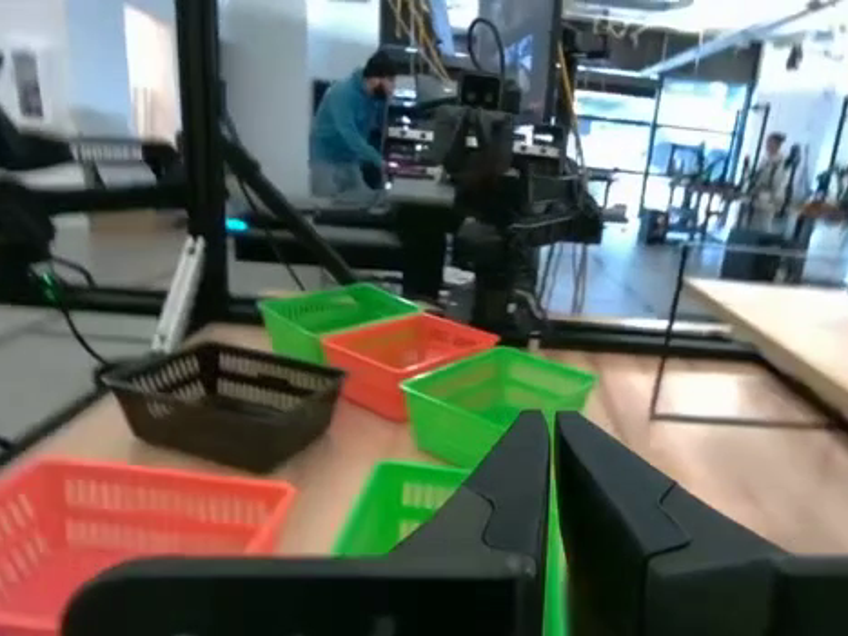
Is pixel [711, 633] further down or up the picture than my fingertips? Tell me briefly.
In the picture, pixel [711, 633] appears further down.
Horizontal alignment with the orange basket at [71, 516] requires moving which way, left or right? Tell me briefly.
Aligning the TCP with the orange basket at [71, 516] requires a shift to the left.
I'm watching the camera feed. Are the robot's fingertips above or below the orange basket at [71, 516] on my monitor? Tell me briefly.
In the photo, the robot's fingertips are above the orange basket at [71, 516].
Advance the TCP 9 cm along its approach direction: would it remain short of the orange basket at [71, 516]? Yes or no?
Yes.
